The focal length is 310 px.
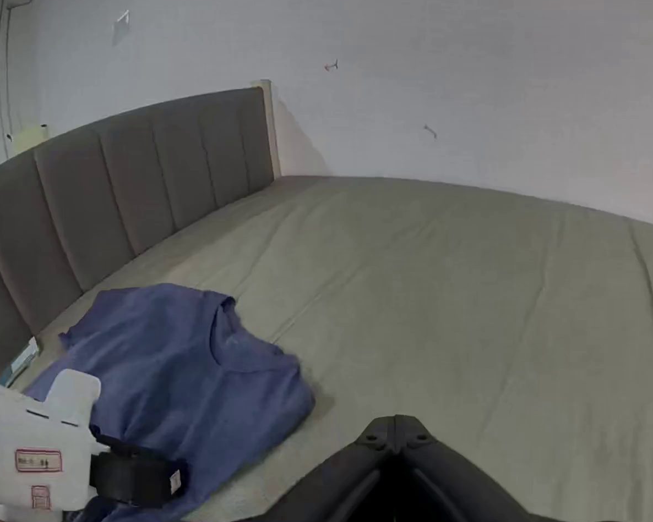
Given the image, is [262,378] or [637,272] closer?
[262,378]

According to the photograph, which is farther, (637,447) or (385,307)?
(385,307)

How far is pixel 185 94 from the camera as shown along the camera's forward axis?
125.3 centimetres

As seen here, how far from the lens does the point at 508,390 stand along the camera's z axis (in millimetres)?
263

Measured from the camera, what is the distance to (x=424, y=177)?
952 mm

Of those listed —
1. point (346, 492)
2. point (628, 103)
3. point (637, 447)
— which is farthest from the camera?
point (628, 103)

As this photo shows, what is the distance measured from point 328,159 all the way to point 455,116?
0.463m

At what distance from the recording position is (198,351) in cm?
37.9

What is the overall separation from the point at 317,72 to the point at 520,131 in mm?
674

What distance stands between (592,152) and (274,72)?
107.8 centimetres

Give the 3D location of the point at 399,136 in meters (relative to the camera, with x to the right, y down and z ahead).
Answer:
(0.216, -0.400, 0.931)

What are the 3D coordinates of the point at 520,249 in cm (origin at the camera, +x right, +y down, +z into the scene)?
(35.8, -2.7, 50.6)

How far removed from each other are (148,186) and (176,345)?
1.705 ft

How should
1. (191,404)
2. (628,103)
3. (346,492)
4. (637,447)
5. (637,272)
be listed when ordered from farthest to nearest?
1. (628,103)
2. (637,272)
3. (191,404)
4. (637,447)
5. (346,492)

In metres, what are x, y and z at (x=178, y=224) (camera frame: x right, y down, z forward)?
(-0.416, -0.106, 0.823)

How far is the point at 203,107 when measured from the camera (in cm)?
82.8

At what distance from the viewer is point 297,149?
113.1 centimetres

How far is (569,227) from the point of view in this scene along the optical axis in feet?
1.890

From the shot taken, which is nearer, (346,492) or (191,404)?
(346,492)

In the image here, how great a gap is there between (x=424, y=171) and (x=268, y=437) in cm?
89.4

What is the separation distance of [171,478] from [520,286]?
1.673 ft

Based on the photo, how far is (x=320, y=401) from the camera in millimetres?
297

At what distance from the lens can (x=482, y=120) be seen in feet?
2.550
